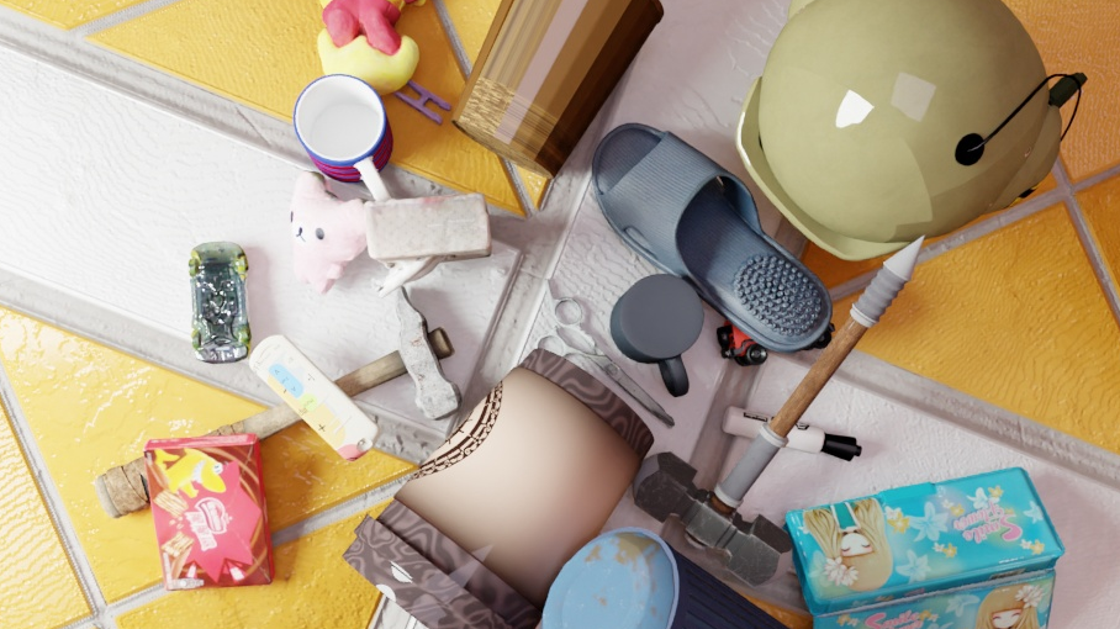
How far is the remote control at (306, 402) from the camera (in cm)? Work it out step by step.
Opposite edges: (258, 344), (369, 450)
Actual size across the line of sight ≈ 12.7 cm
Size in the image = √((369 - 258)² + (450 - 344)²) = 153 px
Focal length ≈ 1130 px
Distance = focal length × actual size / size in the image = 1130 × 12.7 / 153 = 93.8 cm
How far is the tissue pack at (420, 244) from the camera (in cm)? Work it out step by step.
Opposite edges: (366, 244), (491, 244)
Actual size across the line of sight ≈ 10.0 cm
Size in the image = 491 - 366 = 125 px
Distance = focal length × actual size / size in the image = 1130 × 10.0 / 125 = 90.4 cm
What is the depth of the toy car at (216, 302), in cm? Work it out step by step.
Opposite edges: (217, 241), (222, 363)
Actual size across the line of sight ≈ 10.4 cm
Size in the image = √((222 - 217)² + (363 - 241)²) = 122 px
Distance = focal length × actual size / size in the image = 1130 × 10.4 / 122 = 96.3 cm
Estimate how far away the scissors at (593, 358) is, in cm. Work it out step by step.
Opposite edges: (540, 338), (674, 425)
Actual size across the line of sight ≈ 14.2 cm
Size in the image = √((674 - 540)² + (425 - 338)²) = 160 px
Distance = focal length × actual size / size in the image = 1130 × 14.2 / 160 = 100.3 cm
